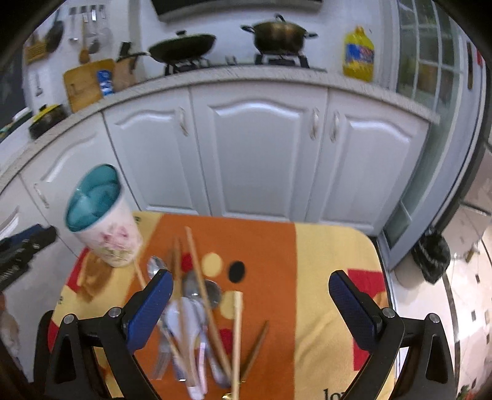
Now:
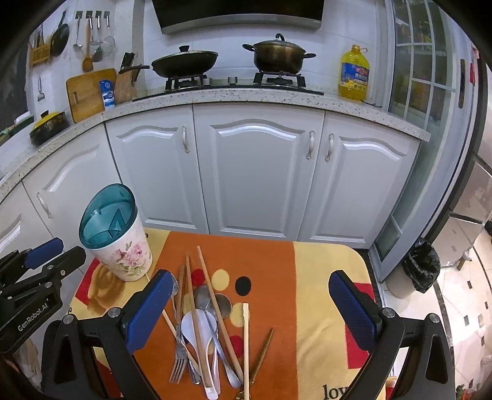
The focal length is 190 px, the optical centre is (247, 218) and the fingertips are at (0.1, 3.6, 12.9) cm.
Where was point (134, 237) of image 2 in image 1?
[119, 218]
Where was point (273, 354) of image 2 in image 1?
[267, 352]
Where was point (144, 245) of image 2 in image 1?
[130, 227]
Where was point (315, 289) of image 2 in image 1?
[317, 278]
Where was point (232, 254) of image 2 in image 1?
[225, 236]
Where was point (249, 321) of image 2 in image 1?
[242, 312]
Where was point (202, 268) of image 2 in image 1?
[191, 250]
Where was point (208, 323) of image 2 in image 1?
[195, 314]
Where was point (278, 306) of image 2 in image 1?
[275, 296]
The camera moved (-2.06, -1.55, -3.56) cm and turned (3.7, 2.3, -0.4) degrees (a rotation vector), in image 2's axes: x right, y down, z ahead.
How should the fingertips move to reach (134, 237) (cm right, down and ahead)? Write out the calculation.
In image 1: (119, 218)
Lens distortion: too large to triangulate
Estimated depth ≈ 25.8 cm
Right of the camera ≈ -17.6 cm
Down from the camera ≈ 2.9 cm
From the fingertips = (right, down, depth) - fingertips = (-17.6, 2.9, 25.8) - (0.1, 3.6, 12.9) = (-17.7, -0.7, 12.9) cm
Between the fingers? no
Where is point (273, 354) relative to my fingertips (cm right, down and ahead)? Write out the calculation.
In image 1: (267, 352)
Lens distortion: too large to triangulate
Estimated depth ≈ 21.5 cm
Right of the camera ≈ 3.6 cm
Down from the camera ≈ 19.1 cm
From the fingertips = (right, down, depth) - fingertips = (3.6, 19.1, 21.5) - (0.1, 3.6, 12.9) = (3.5, 15.5, 8.6) cm
Between the fingers? no
